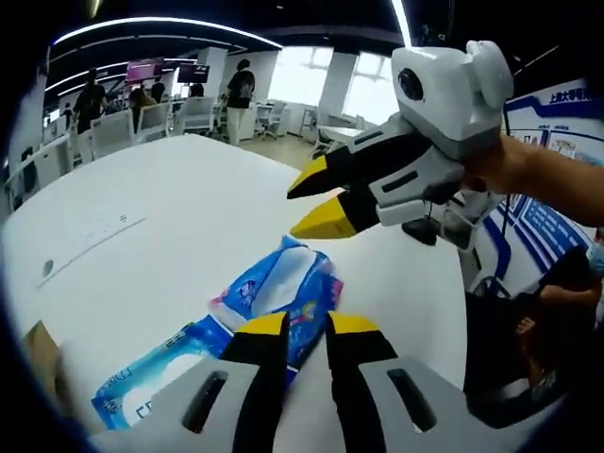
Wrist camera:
(1) Range to point x=174, y=175? (Unit: m) Tell me briefly.
Solution: Point x=174, y=175 sits 0.412 metres from the camera.
(2) the depth at point x=246, y=121? (Unit: m) Tell me briefly.
Solution: Measured from the camera, point x=246, y=121 is 3.361 metres away.
(3) How far is point x=318, y=376 to point x=468, y=275? (Unit: m) Tell me briefly.
Solution: Taking depth into account, point x=318, y=376 and point x=468, y=275 are 2.356 metres apart.
